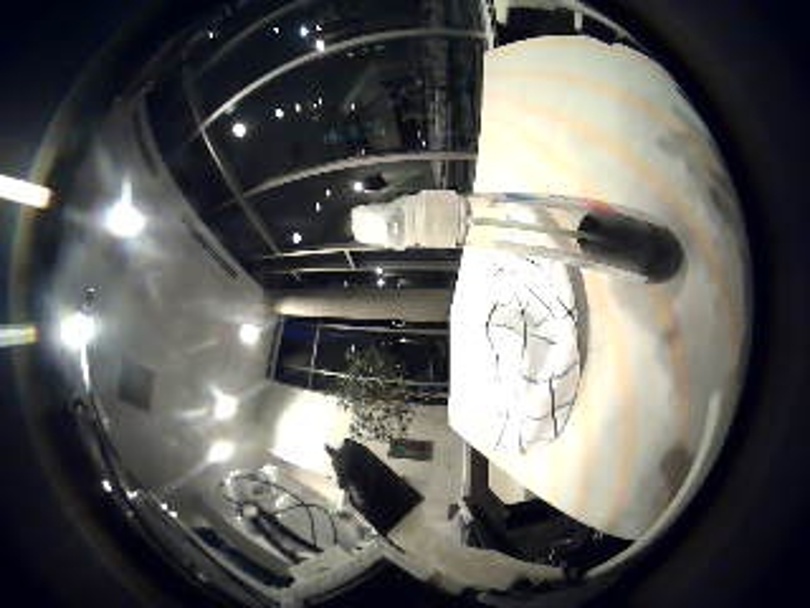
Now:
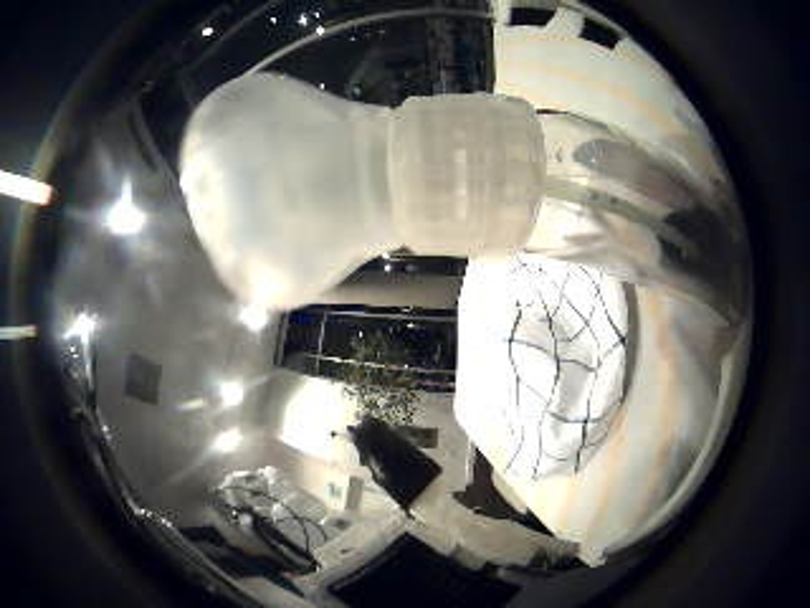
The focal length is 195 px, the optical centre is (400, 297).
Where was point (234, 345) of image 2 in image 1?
[229, 354]
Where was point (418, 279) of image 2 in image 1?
[410, 294]
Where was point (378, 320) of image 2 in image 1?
[371, 334]
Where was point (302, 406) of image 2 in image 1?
[296, 419]
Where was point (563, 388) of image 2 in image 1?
[531, 357]
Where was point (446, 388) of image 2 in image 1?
[440, 400]
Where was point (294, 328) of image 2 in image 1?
[288, 341]
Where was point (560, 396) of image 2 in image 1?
[529, 361]
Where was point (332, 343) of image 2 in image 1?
[325, 356]
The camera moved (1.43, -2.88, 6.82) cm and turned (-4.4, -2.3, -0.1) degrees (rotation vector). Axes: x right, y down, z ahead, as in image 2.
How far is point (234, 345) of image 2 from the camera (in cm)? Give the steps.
Same point in image 1: (229, 354)
Lens distortion: too large to triangulate
Depth ≈ 281.8 cm
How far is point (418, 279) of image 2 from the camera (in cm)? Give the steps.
Same point in image 1: (410, 294)
Lens distortion: small
Without the rotation = (410, 294) rotated by (4.4, 2.3, 0.1) degrees = (418, 279)
Shift in x = 418 - 418 = 0 px, too small to triangulate
Depth ≈ 286.4 cm
